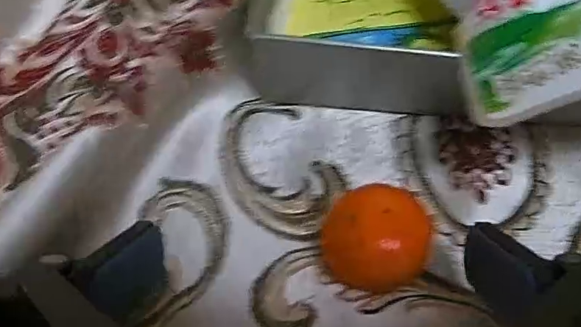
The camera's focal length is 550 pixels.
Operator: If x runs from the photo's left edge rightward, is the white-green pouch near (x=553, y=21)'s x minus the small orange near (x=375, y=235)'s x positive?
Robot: yes
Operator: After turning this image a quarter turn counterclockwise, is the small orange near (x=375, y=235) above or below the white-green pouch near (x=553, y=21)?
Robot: below
